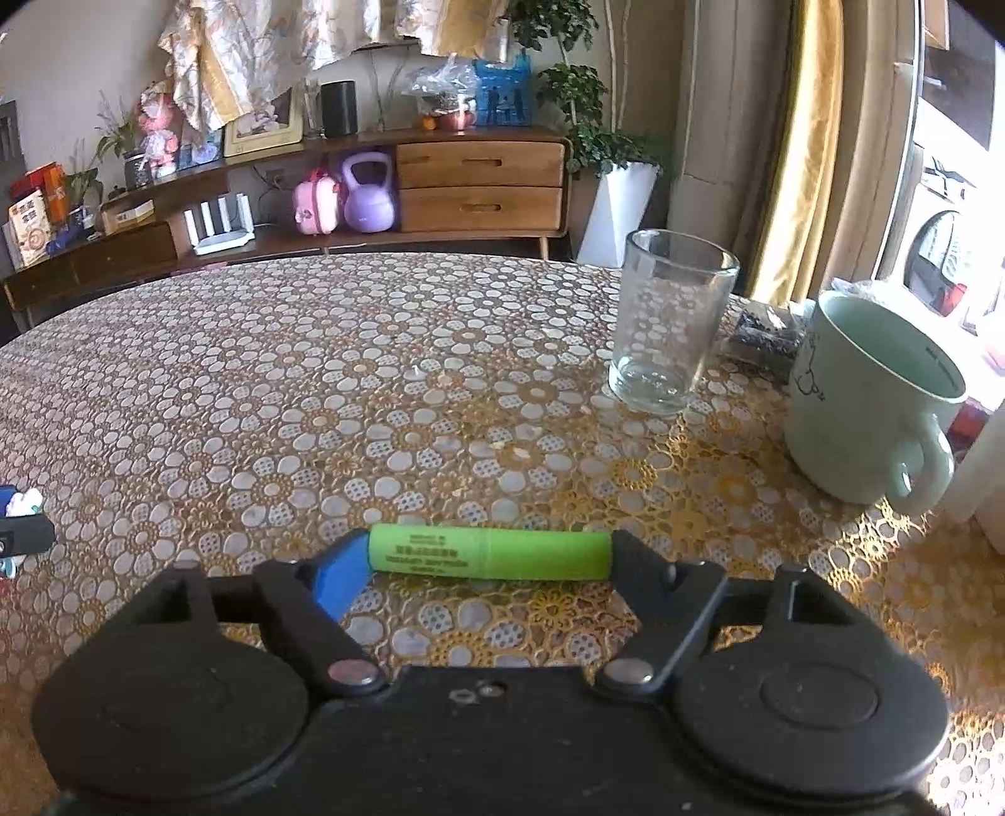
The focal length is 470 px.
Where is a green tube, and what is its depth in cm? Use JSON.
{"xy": [399, 548], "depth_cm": 14.6}
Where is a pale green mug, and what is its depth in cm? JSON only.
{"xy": [877, 395], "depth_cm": 13.4}
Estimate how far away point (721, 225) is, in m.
1.286
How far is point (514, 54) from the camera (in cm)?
117.3
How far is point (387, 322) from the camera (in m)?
0.287
